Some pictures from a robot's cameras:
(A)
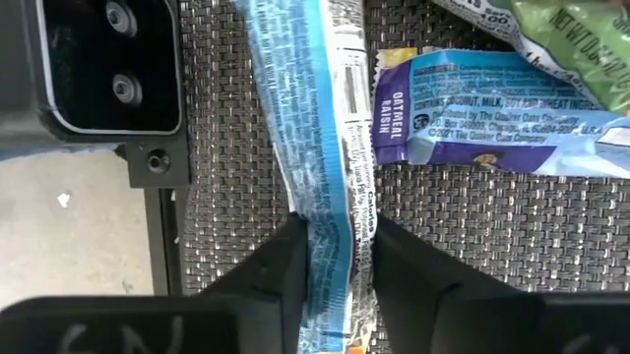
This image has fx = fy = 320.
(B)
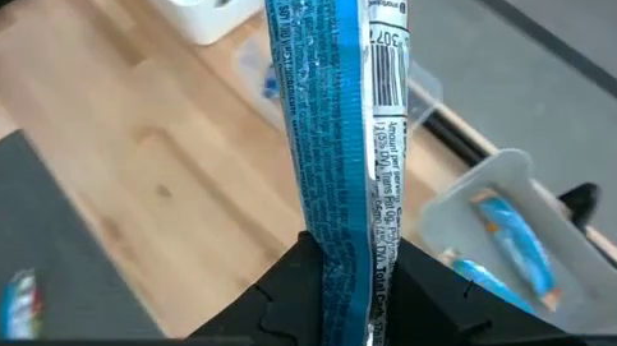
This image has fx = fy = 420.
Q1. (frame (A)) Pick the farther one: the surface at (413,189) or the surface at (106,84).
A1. the surface at (413,189)

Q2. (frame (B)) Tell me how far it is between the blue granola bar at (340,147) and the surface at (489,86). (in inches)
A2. 62.9 in

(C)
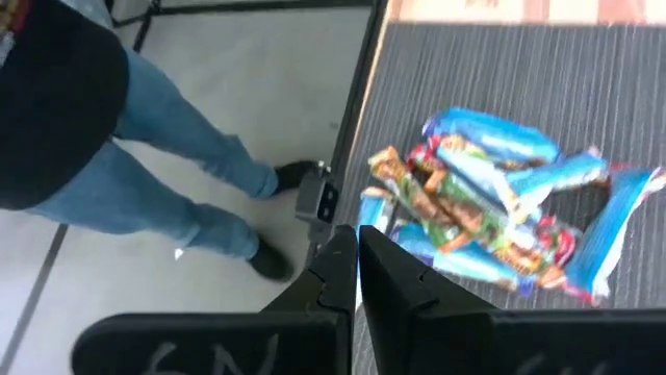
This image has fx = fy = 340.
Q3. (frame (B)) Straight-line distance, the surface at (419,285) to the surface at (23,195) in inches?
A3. 20.6 in

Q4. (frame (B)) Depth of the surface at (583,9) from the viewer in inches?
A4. 64.7 in

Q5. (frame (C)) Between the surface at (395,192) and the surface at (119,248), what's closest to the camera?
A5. the surface at (395,192)

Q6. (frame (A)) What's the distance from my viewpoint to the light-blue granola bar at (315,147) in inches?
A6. 3.2 in

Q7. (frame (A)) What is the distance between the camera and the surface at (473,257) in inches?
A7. 3.9 in

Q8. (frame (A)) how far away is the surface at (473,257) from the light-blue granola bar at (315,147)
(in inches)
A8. 2.4 in

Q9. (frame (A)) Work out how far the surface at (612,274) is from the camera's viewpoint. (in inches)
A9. 3.7 in

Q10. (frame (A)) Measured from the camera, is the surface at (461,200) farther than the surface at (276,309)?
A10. yes

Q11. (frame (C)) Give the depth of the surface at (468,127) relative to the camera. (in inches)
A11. 13.4 in

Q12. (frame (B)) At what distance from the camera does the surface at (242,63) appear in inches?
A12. 21.2 in

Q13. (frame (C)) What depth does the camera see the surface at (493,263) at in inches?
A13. 11.7 in

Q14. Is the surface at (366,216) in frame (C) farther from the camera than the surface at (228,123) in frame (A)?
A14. yes

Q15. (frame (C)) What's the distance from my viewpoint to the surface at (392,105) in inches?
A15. 15.7 in

